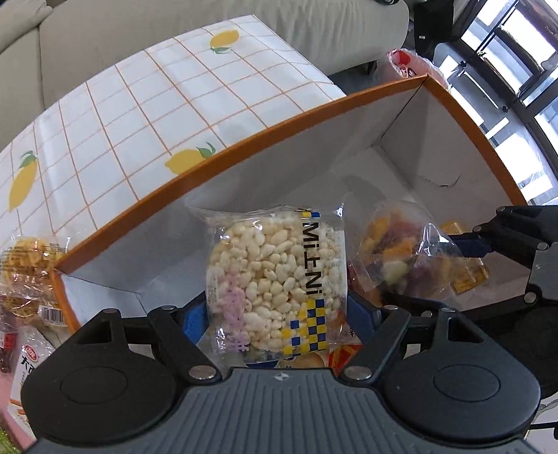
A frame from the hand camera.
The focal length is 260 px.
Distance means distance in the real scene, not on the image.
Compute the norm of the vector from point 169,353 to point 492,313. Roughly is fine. It's about 14 centimetres.
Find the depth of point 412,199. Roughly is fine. 26 centimetres.
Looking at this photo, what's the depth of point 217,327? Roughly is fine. 12 centimetres.
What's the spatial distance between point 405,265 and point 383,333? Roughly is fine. Best guess: 10 centimetres.
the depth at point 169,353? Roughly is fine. 7 centimetres, roughly.
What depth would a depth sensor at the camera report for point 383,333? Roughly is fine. I'd say 8 centimetres.
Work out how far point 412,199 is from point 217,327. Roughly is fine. Roughly 23 centimetres.
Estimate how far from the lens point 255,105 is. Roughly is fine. The camera is 27 centimetres from point 255,105.
